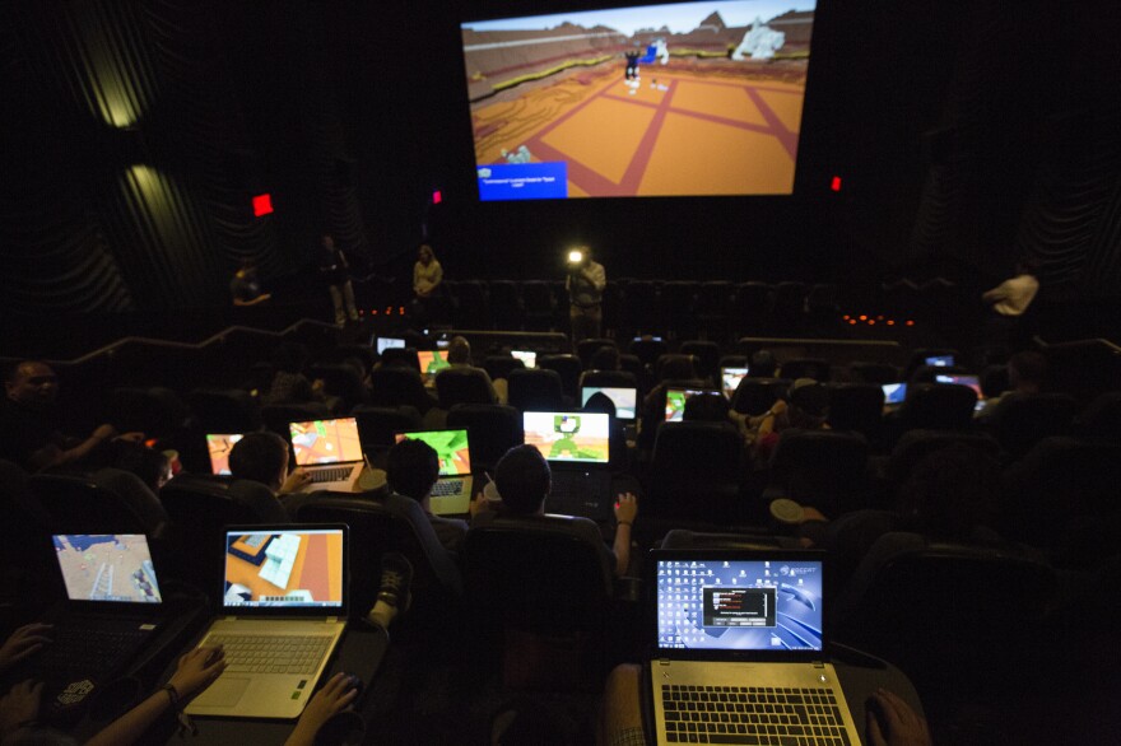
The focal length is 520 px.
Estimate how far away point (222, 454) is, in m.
3.213
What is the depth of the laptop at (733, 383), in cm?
478.5
